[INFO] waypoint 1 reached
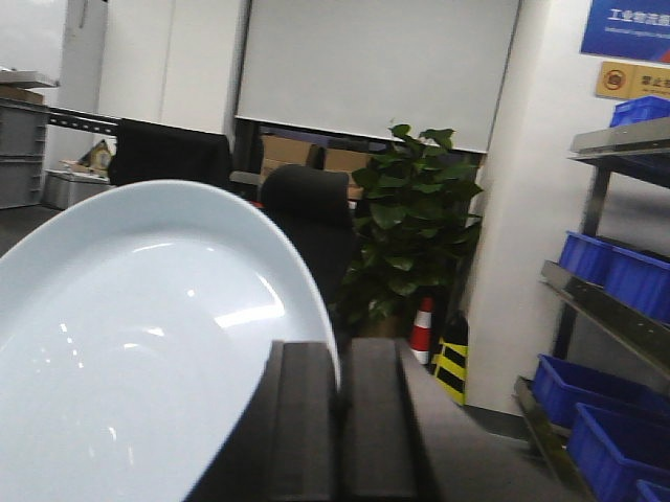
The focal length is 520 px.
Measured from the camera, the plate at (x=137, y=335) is twenty centimetres away.
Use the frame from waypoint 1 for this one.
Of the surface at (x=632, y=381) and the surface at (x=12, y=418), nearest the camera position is the surface at (x=12, y=418).
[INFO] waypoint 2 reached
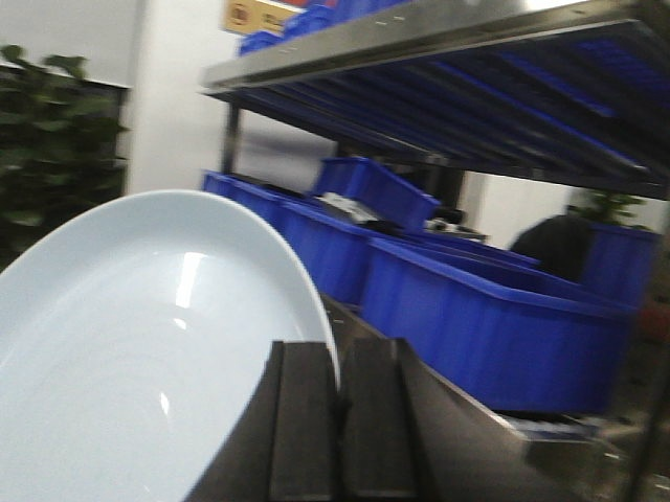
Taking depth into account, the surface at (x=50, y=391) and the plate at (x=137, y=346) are four centimetres apart.
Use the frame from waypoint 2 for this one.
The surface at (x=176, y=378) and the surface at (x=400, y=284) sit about seventy-five centimetres from each other.
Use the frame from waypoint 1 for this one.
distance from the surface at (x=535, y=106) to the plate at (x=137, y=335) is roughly two hundred forty-six centimetres
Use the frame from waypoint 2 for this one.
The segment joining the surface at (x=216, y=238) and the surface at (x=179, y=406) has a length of six centimetres.
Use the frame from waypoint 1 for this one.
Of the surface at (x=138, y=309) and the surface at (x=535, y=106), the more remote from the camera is the surface at (x=535, y=106).
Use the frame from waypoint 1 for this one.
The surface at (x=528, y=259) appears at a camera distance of two hundred thirty-seven centimetres.
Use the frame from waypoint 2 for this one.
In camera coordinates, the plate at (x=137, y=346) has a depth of twenty centimetres.
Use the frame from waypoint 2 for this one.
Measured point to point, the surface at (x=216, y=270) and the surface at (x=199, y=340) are three centimetres apart.
